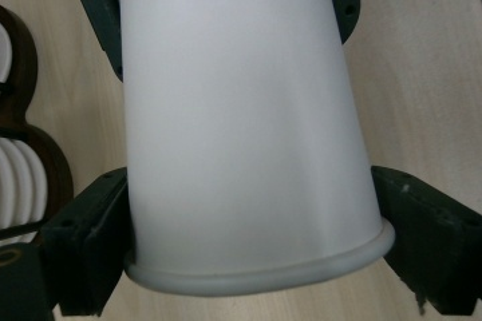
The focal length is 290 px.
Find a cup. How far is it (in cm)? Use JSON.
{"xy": [248, 154], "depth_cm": 6.4}
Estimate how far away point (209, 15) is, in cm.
6.8
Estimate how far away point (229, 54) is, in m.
0.066
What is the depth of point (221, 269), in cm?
6.2
